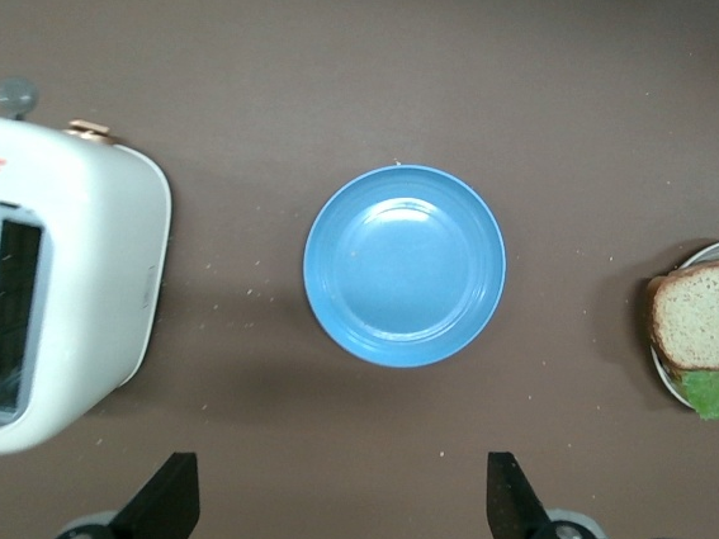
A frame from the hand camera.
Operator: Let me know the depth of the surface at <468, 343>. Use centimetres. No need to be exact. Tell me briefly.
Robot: The surface at <468, 343> sits about 49 centimetres away.
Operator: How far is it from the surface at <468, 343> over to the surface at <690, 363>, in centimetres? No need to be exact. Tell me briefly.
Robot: The distance is about 23 centimetres.
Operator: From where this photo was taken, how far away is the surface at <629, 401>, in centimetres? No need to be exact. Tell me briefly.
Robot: Close to 54 centimetres.
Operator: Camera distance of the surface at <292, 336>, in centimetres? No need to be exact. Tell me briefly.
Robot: 50 centimetres, roughly.
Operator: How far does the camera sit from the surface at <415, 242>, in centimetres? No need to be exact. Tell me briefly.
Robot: It's about 49 centimetres away.
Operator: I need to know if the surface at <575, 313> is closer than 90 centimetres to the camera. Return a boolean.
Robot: True
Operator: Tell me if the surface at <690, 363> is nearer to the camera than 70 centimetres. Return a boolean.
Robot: True
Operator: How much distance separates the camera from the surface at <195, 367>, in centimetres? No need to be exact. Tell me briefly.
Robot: Roughly 50 centimetres from the viewpoint.
